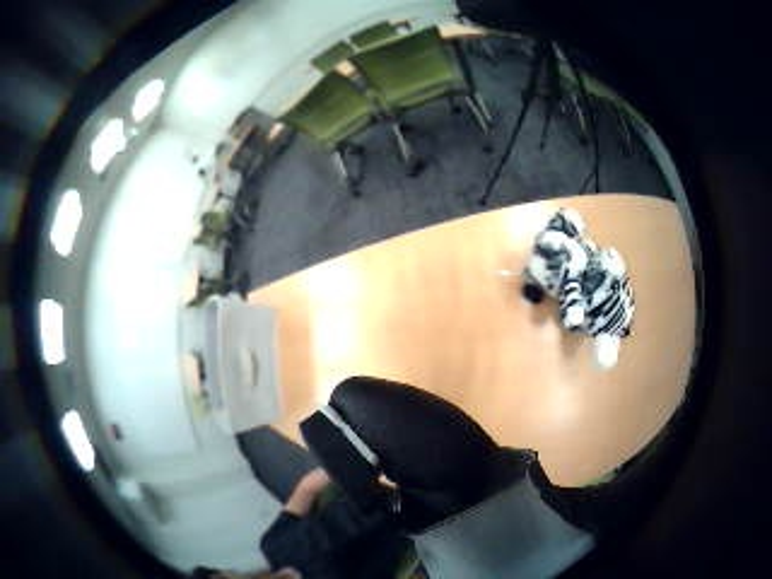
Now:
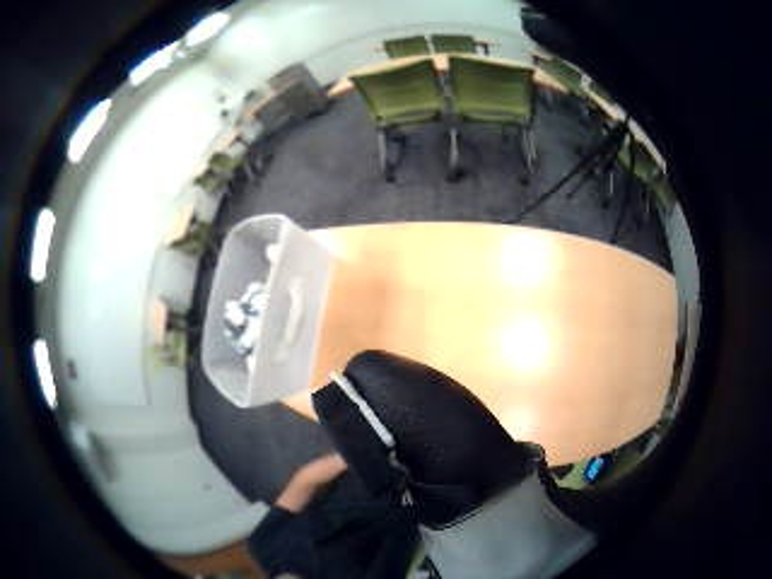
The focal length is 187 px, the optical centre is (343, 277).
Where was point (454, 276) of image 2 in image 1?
[347, 312]
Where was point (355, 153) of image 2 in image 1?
[323, 177]
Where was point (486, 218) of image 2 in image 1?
[455, 204]
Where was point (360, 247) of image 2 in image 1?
[285, 297]
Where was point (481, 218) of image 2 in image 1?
[450, 206]
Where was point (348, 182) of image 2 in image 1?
[322, 208]
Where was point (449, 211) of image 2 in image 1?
[417, 208]
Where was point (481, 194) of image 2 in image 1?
[446, 178]
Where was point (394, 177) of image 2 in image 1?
[359, 191]
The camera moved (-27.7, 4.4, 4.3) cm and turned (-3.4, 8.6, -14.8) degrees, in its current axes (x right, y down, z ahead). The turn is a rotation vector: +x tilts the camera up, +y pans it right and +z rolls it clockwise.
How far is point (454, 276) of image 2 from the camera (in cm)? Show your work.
Match in image 1: (347, 312)
Lens distortion: too large to triangulate
Depth by eye ≈ 32.7 cm
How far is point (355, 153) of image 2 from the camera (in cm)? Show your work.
Match in image 1: (323, 177)
Lens distortion: too large to triangulate
Depth by eye ≈ 147.3 cm
